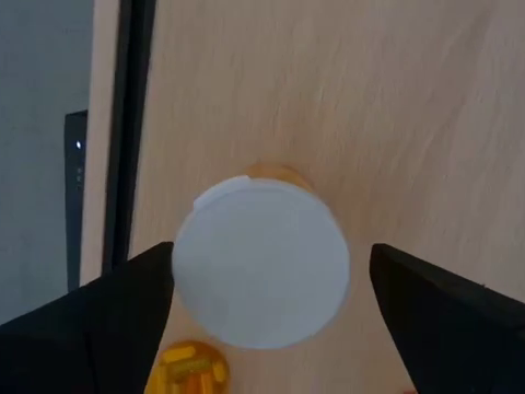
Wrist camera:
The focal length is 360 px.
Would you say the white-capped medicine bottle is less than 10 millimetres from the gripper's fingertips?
No

